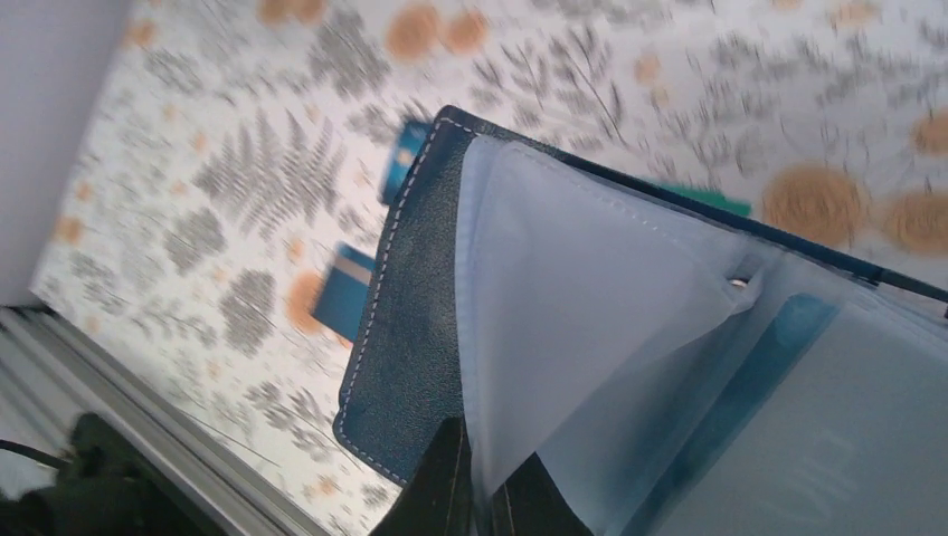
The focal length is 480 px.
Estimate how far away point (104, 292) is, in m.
0.429
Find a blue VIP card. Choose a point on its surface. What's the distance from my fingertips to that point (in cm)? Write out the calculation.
Where the fingertips would meet: at (485, 442), depth ≈ 9.5 cm
Blue VIP card: at (343, 296), depth ≈ 31.4 cm
Ahead = object depth − fingertip depth = 31.4 − 9.5 = 21.9 cm
Right of the fingertips ≈ -8.8 cm
Down from the fingertips ≈ -1.8 cm
Straight-line distance = √(ahead² + right² + down²) = √(21.9² + (-8.8)² + (-1.8)²) = 23.7 cm
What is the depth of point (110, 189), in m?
0.447
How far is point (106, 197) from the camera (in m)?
0.448
